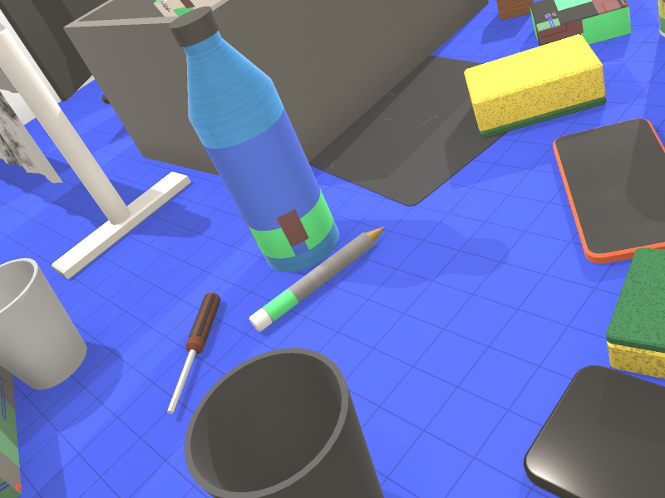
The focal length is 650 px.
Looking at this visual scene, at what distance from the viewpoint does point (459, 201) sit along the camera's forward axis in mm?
503

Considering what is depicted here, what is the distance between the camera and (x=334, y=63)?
0.630 metres

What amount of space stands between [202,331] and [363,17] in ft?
1.180

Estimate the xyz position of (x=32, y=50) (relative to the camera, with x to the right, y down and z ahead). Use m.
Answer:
(-0.362, -0.241, 0.780)

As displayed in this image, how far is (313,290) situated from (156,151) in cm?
36.6

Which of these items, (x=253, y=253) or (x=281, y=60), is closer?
(x=253, y=253)

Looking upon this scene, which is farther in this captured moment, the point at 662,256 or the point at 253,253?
the point at 253,253

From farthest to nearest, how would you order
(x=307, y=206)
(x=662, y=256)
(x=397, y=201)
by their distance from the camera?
(x=397, y=201) → (x=307, y=206) → (x=662, y=256)

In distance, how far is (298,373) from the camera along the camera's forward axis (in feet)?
1.006

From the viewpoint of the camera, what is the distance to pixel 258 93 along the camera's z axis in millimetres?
431

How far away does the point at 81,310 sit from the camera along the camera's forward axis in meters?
0.575

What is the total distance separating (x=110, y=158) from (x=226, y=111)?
45.6 centimetres

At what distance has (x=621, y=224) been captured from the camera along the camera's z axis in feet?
1.351

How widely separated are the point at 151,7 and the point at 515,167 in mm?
475

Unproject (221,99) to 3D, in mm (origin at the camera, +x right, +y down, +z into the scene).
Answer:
(-73, -98, 424)

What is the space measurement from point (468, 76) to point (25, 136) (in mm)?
424

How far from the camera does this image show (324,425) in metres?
0.324

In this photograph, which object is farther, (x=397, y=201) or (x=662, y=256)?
(x=397, y=201)

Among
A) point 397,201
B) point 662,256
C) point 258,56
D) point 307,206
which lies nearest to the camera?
point 662,256

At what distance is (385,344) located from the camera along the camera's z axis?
416 millimetres

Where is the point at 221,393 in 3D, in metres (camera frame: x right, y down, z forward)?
(-0.052, 0.068, 0.301)

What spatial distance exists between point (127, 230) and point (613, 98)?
468 millimetres

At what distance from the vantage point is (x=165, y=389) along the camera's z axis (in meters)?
0.456
